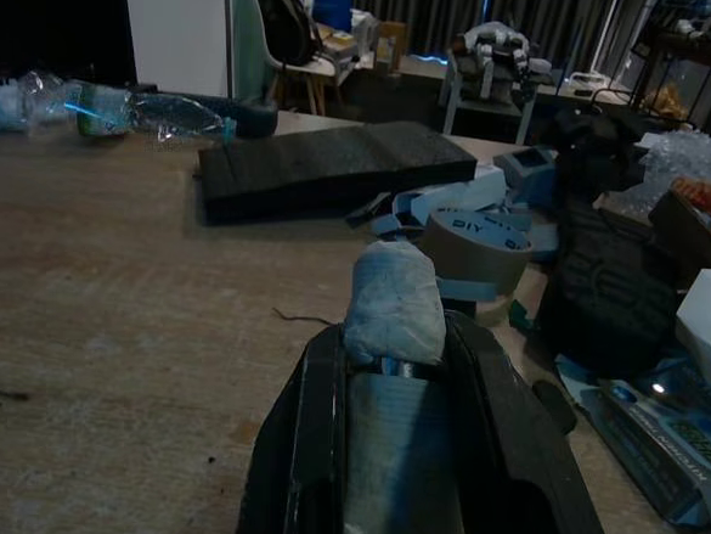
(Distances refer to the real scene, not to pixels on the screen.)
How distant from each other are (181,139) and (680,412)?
1.680 feet

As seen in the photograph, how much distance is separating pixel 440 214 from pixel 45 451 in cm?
26.8

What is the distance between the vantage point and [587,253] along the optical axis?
1.040ft

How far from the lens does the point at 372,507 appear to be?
0.255 feet

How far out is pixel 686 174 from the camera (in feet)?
1.526

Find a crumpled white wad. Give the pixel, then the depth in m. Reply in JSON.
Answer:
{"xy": [393, 301], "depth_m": 0.098}

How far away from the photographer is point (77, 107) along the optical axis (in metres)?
0.491

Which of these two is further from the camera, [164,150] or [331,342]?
[164,150]

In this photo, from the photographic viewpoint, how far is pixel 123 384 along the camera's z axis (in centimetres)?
23.6

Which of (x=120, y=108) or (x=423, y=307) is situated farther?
(x=120, y=108)

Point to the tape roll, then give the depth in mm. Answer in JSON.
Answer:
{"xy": [473, 251], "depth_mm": 304}

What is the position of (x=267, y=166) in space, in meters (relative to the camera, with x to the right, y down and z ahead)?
(-0.075, -0.086, 0.423)

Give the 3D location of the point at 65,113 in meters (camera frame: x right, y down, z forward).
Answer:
(-0.305, -0.161, 0.518)

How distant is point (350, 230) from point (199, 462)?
237mm

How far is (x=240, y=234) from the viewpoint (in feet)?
1.249

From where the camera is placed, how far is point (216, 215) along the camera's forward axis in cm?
38.2

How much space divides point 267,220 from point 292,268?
7.8cm

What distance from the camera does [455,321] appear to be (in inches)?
3.94

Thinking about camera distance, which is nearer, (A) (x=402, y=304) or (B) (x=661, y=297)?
(A) (x=402, y=304)
